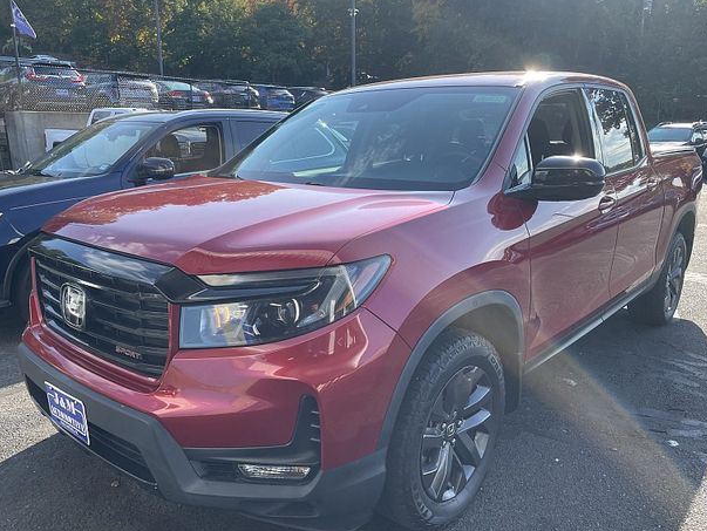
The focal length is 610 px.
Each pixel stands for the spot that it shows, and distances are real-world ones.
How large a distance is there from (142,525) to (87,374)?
2.47 feet

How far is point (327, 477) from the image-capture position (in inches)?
77.4

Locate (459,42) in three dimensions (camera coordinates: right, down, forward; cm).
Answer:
(621, -1310, 3608)

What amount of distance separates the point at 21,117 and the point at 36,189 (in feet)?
44.4

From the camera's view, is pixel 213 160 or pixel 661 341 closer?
pixel 661 341

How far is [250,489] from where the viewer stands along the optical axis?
6.48 ft

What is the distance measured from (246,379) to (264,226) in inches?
23.0

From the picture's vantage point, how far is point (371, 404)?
2.04 meters

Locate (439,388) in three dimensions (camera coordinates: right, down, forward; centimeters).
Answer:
(32, 47, 232)

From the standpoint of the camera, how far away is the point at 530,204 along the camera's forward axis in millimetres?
2834

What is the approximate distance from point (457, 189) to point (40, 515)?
2293mm

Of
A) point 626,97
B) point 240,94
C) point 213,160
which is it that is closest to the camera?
point 626,97

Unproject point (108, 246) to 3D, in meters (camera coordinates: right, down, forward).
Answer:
(-0.90, -0.07, 2.25)

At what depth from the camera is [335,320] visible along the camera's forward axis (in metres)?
1.97

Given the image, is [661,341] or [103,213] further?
[661,341]

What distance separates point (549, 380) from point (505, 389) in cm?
136

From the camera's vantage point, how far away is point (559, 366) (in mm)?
4364

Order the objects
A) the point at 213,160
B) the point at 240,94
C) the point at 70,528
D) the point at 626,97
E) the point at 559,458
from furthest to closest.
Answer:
the point at 240,94
the point at 213,160
the point at 626,97
the point at 559,458
the point at 70,528

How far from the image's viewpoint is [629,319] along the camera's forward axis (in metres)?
5.26

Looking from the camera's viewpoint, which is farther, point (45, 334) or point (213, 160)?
point (213, 160)

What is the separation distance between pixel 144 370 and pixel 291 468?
24.3 inches

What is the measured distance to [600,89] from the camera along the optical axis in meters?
3.94

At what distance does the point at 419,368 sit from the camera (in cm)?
227
